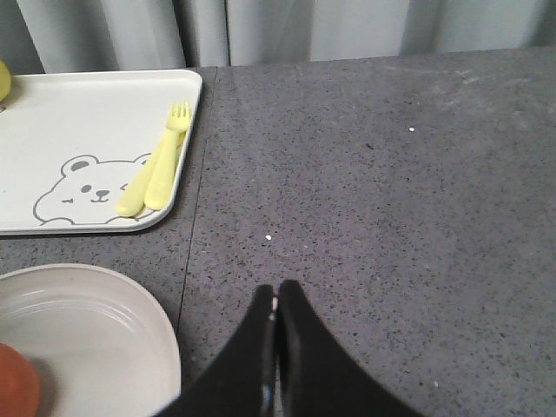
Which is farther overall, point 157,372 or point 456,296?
point 456,296

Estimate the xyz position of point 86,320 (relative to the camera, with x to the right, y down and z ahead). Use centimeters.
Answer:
(-13.4, 8.7, 30.7)

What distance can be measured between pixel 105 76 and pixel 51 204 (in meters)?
0.230

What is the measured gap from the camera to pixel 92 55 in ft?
1.970

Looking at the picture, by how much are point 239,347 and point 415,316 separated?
0.247 meters

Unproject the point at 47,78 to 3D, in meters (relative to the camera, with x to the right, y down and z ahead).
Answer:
(-0.293, -0.154, 0.555)

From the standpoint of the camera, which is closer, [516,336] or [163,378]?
[163,378]

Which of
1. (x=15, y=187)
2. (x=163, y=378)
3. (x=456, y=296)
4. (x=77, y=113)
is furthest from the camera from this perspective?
(x=77, y=113)

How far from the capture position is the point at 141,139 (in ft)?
1.516

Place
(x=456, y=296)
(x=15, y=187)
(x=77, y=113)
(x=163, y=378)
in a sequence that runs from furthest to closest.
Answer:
(x=77, y=113) > (x=15, y=187) > (x=456, y=296) > (x=163, y=378)

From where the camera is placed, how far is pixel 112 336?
295 mm

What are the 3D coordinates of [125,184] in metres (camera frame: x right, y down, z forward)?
(-0.142, -0.013, 0.408)

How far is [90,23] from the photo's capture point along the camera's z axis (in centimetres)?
57.9

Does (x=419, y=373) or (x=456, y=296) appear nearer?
(x=419, y=373)

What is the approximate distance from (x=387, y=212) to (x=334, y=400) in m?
0.322

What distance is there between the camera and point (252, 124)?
48.1 cm

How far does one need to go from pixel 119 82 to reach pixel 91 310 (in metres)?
0.341

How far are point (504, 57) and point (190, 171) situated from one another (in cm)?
44.4

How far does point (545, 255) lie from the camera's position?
33.2 cm

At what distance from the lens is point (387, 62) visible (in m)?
0.574

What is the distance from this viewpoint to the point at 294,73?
56.5 centimetres

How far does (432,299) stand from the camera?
30.9 centimetres

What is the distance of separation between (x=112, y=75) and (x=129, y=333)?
37.7cm
